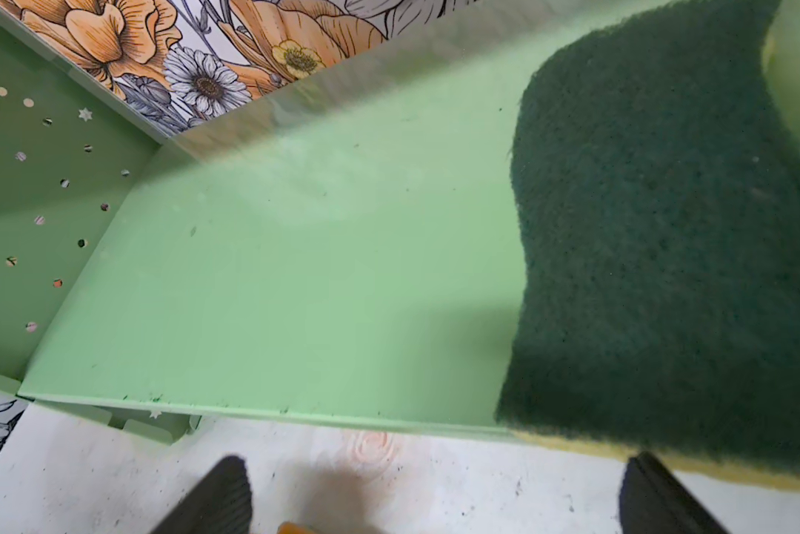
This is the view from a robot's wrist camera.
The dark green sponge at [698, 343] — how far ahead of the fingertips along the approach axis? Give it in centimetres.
0.9 centimetres
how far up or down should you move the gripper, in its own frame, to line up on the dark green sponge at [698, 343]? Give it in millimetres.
23 millimetres up
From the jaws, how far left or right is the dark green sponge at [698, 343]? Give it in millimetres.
50 millimetres right
